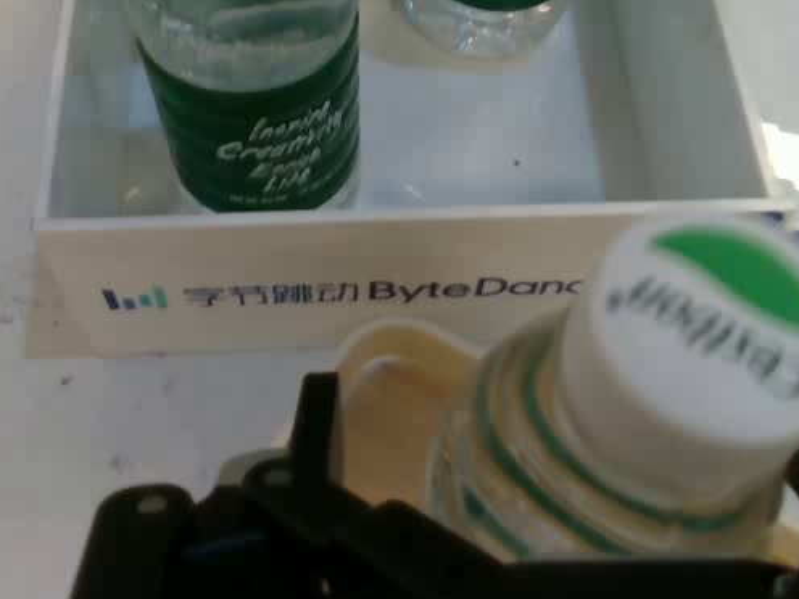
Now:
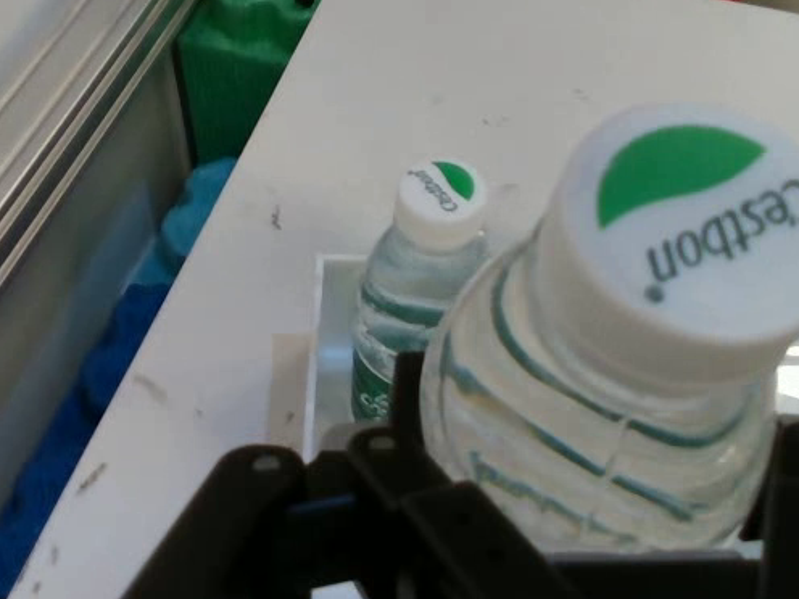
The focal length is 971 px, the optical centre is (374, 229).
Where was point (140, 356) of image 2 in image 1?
out of view
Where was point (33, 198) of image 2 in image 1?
out of view
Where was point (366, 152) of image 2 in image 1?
out of view
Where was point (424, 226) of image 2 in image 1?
out of view
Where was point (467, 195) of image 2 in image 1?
out of view
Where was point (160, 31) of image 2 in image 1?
out of view
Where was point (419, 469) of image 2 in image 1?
on the gripper
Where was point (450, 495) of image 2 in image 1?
on the gripper
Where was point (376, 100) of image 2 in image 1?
out of view
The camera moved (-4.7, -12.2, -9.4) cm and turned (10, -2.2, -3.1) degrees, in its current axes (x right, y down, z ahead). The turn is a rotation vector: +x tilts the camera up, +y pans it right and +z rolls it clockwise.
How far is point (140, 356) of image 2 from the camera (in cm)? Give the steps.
In image 1: out of view, so can't triangulate
Depth ≈ 52.1 cm
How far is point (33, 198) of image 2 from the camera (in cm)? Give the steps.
In image 1: out of view, so can't triangulate
Depth ≈ 62.9 cm
